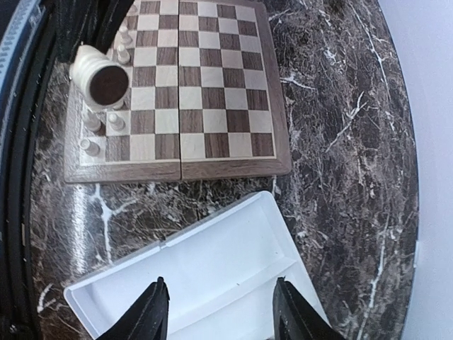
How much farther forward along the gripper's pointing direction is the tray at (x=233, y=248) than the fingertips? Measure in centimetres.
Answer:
16.7 centimetres
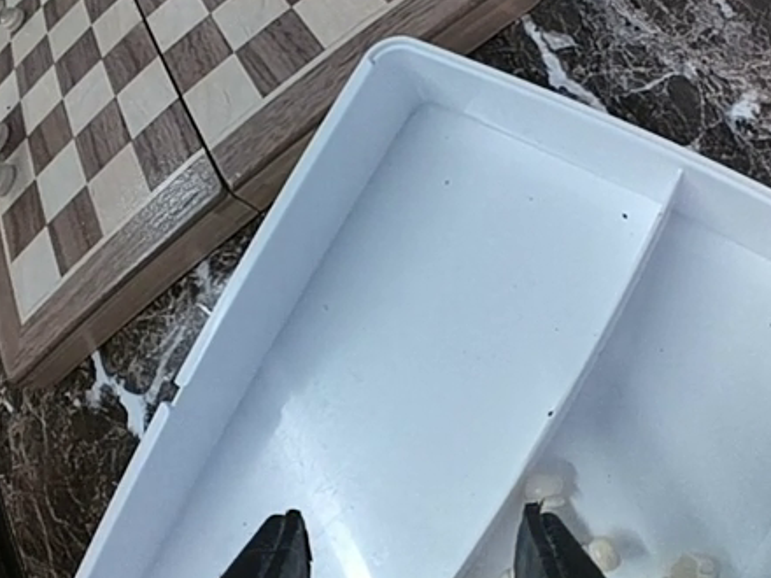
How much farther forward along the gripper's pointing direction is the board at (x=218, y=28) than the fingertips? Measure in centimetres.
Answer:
19.0 centimetres
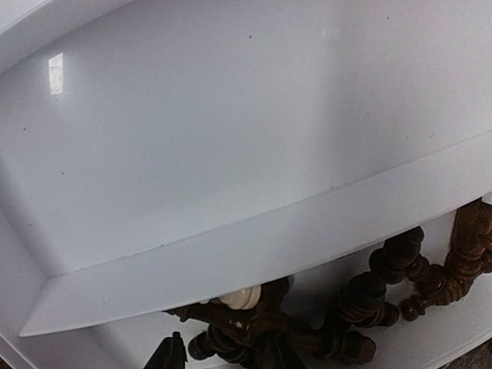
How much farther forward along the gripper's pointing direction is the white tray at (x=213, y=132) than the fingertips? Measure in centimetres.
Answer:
3.1 centimetres
